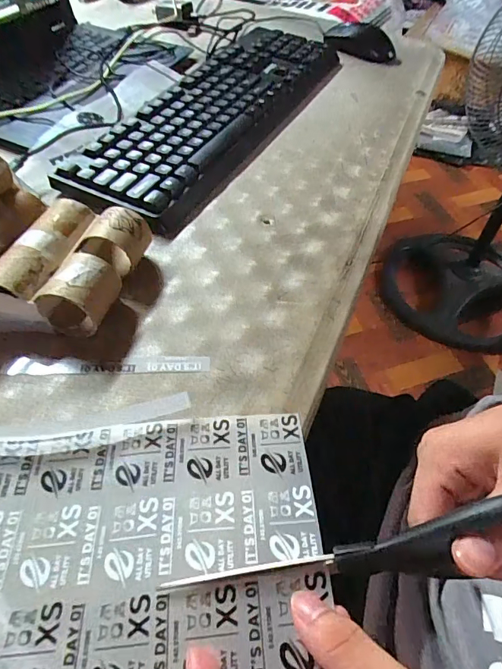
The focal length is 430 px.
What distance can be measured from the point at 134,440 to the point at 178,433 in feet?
0.084

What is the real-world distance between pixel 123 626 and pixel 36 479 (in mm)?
93

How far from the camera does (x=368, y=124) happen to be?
0.520 metres

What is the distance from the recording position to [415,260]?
4.846ft

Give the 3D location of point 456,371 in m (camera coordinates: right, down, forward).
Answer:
(0.591, 0.105, 1.226)

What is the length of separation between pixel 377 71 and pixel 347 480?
58.1 cm

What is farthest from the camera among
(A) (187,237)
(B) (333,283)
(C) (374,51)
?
(C) (374,51)

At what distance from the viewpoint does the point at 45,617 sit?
20.7cm

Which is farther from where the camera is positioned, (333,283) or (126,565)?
(333,283)

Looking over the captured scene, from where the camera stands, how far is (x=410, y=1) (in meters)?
2.226

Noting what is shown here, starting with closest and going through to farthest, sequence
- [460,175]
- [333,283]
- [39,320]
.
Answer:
[39,320] → [333,283] → [460,175]

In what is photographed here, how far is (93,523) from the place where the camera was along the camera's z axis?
0.758ft

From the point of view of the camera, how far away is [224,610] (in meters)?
0.200

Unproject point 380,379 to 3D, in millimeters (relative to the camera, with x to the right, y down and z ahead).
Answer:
(362, 125, 1193)

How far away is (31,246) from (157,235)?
0.106 meters

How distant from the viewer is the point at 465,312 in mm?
1330

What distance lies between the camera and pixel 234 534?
0.221 meters

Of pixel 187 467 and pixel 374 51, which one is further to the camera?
pixel 374 51

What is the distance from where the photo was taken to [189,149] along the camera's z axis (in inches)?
17.09

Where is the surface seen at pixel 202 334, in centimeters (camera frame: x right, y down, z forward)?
(-3.6, -0.1, 31.9)

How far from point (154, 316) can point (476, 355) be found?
1191mm

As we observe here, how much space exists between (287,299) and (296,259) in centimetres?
4.7

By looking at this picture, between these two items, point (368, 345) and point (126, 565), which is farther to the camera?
point (368, 345)
